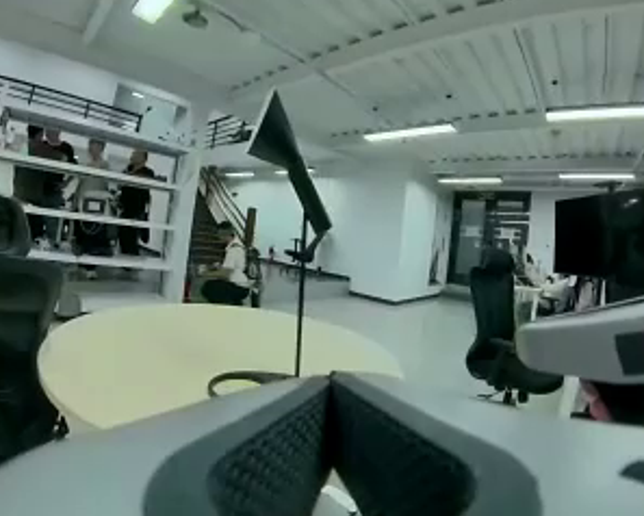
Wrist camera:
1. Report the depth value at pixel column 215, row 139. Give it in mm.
7319mm.
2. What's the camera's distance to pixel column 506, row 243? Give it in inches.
200.8in.
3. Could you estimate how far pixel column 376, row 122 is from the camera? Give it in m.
4.753m.
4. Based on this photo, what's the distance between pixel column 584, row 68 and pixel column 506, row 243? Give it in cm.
324.2cm.
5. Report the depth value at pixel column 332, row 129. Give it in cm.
529.1cm.
